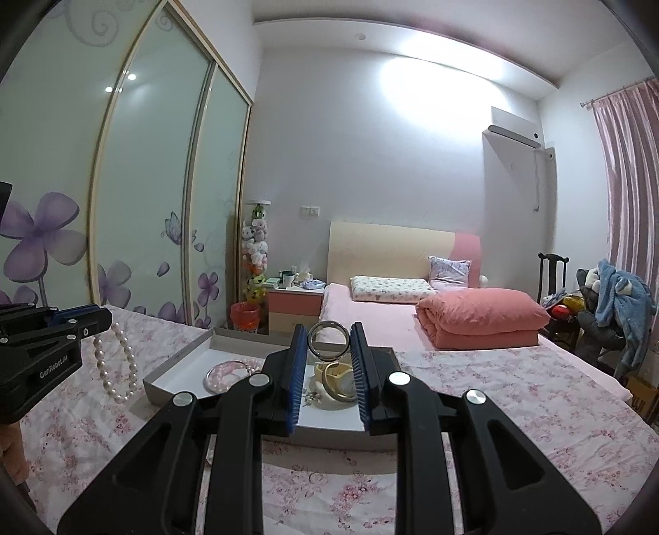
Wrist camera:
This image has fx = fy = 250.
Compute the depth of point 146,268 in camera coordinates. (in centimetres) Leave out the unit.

113.2

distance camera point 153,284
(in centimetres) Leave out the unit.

119.3

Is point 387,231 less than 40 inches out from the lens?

no

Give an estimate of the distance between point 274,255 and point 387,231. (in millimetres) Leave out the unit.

1066

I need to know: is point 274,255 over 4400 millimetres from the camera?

no

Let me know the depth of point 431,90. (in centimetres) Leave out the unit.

207.7

